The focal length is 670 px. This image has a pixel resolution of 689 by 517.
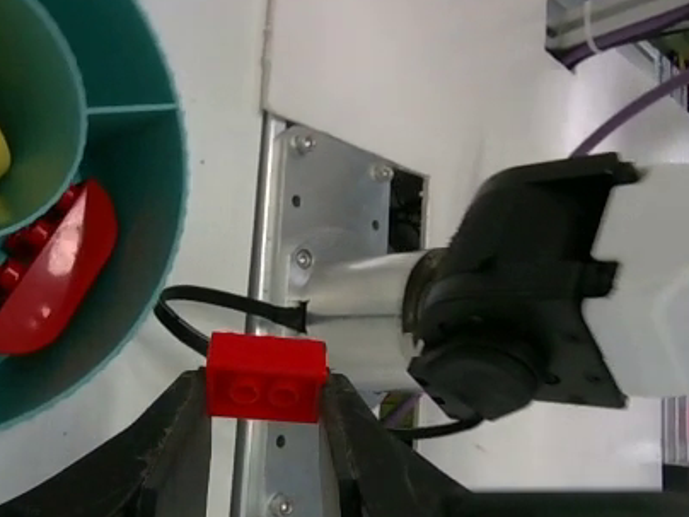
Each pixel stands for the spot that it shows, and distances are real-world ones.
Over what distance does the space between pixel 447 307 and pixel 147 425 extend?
148 millimetres

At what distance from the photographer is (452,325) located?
0.240 m

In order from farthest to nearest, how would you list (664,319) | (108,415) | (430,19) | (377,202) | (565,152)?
1. (565,152)
2. (430,19)
3. (377,202)
4. (108,415)
5. (664,319)

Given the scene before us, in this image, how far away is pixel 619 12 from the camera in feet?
1.765

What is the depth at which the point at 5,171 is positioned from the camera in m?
0.175

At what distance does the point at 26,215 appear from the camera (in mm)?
140

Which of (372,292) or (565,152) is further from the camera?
(565,152)

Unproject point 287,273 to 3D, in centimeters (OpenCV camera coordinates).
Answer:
(-2.8, 0.8, 32.5)

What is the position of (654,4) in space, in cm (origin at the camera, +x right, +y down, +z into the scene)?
(22.7, -18.6, 52.1)

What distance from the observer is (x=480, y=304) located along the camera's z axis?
227mm

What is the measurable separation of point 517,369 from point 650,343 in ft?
0.137

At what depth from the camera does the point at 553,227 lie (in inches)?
9.07

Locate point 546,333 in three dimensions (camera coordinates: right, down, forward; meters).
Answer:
(0.065, 0.025, 0.221)

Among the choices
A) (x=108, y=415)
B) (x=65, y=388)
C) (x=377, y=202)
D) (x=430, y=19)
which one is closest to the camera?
(x=65, y=388)

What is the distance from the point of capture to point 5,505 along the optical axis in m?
0.072

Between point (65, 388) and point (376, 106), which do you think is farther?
point (376, 106)

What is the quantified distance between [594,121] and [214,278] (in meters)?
0.427

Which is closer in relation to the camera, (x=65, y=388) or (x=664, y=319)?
(x=65, y=388)

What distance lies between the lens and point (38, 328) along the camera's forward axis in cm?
19.2

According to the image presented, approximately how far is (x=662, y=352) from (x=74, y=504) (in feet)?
0.596

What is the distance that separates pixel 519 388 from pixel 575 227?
0.057 m

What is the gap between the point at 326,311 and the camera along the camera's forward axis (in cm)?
31.5

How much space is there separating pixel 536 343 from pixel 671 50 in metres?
0.681
